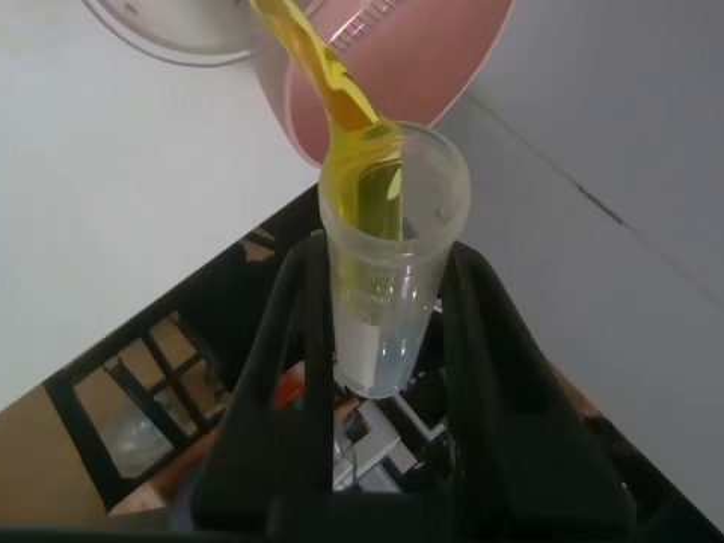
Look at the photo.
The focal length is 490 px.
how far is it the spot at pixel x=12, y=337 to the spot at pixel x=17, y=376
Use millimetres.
~50 mm
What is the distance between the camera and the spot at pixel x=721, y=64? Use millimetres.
~263 mm
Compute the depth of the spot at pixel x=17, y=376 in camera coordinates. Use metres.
~0.33 m
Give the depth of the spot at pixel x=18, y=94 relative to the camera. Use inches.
~8 in
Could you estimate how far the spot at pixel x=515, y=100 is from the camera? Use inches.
~16 in
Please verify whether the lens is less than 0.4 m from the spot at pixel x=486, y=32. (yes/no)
Yes
